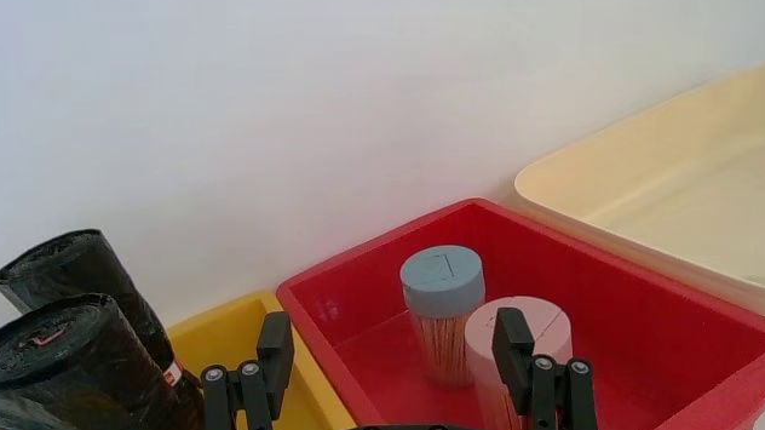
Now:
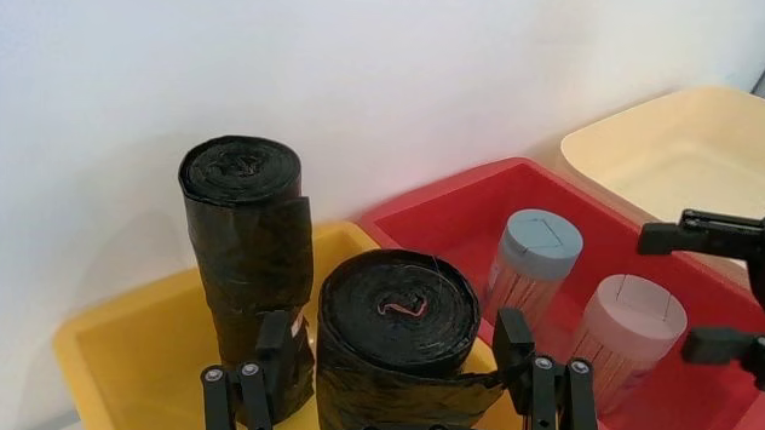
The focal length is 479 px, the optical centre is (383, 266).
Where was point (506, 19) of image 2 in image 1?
[379, 77]
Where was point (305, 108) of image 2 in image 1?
[182, 200]
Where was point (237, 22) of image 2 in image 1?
[89, 148]
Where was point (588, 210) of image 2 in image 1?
[532, 235]
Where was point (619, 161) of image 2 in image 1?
[639, 177]
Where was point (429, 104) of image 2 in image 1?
[321, 171]
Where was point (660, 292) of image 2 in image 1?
[548, 308]
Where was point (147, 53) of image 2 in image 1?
[23, 187]
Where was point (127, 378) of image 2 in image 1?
out of view
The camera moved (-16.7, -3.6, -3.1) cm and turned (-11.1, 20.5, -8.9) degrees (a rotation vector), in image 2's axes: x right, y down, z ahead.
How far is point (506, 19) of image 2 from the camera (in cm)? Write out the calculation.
Same point in image 1: (379, 77)
Lens distortion: small
Without the rotation = (379, 77) rotated by (11.1, -20.5, 8.9) degrees = (233, -70)
Disparity in x = 233 - 506 = -273 px
Pixels from centre = 233 - 383 = -150 px
Depth = (focal length * move right - pixels from centre * move ahead) / disparity = (479 * (-16.7) - (-150) * (-3.1)) / (-273) = (-7999.3 - 465) / (-273) = -8464.3 / (-273) = 31.0 cm
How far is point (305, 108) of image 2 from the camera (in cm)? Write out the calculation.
Same point in image 1: (182, 200)
Lens distortion: small
Without the rotation = (182, 200) rotated by (11.1, -20.5, 8.9) degrees = (-64, 10)
Disparity in x = -64 - 305 = -369 px
Pixels from centre = -64 - 383 = -447 px
Depth = (focal length * move right - pixels from centre * move ahead) / disparity = (479 * (-16.7) - (-447) * (-3.1)) / (-369) = (-7999.3 - 1385.7) / (-369) = -9385 / (-369) = 25.4 cm
